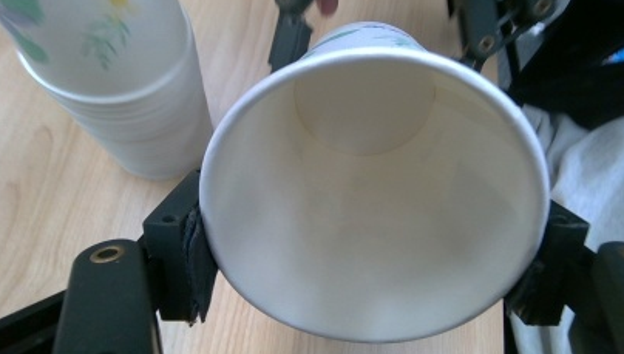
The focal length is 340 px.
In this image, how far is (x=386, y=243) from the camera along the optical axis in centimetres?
10.7

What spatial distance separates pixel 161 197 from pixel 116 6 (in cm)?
14.1

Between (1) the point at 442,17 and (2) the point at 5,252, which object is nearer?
(2) the point at 5,252

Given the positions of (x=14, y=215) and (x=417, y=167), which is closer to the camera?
(x=417, y=167)

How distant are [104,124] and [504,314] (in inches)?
11.58

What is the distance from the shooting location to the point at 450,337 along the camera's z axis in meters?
0.232

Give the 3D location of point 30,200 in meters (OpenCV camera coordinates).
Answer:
(-0.183, 0.015, 0.215)

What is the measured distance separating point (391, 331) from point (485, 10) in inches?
4.93

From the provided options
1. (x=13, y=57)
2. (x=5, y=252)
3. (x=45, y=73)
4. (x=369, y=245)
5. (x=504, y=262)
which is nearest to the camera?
(x=504, y=262)

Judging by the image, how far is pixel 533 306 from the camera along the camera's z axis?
7.4 cm

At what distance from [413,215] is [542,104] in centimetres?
32.7

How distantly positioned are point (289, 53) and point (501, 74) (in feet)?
0.914

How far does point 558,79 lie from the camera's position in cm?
33.3

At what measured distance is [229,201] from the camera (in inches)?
3.33

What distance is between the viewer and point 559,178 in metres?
0.253

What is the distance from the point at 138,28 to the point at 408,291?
0.130 meters

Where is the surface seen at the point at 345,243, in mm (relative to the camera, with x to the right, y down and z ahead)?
(11, 22, 110)

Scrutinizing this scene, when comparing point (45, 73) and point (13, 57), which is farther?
point (13, 57)

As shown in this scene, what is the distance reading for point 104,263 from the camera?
0.061 meters

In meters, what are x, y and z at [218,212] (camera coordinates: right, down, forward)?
(-0.022, 0.008, 0.079)

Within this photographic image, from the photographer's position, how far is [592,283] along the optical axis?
6.3 centimetres

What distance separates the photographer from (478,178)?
8.8 cm

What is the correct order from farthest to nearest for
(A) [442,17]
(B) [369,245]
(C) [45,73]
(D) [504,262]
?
1. (A) [442,17]
2. (C) [45,73]
3. (B) [369,245]
4. (D) [504,262]
